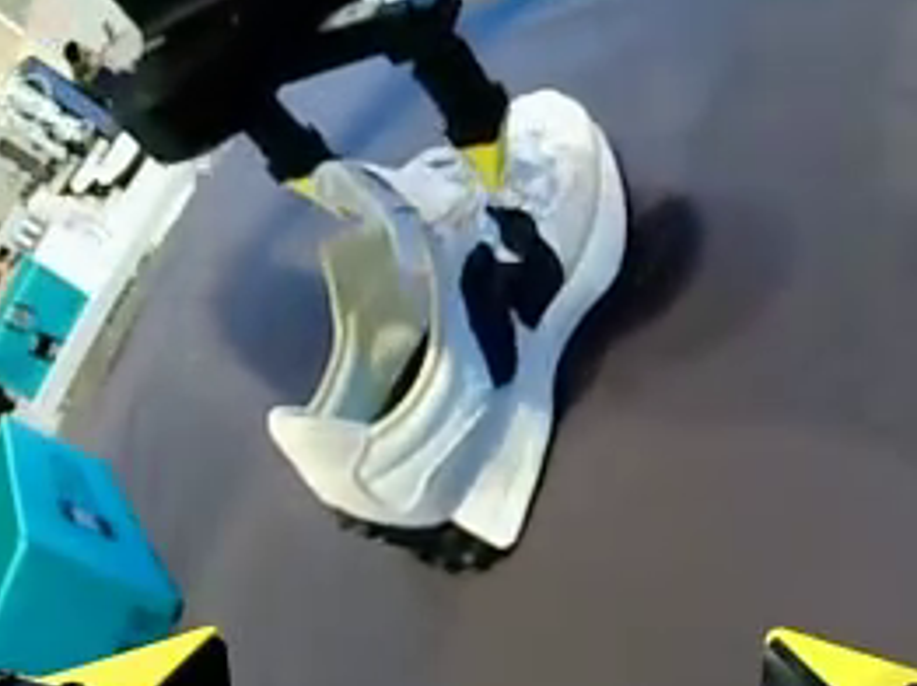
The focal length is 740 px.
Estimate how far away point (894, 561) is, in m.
0.24
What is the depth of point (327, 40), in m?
0.26
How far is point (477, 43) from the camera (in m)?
0.68
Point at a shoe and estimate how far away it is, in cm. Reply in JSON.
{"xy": [460, 292], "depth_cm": 34.0}
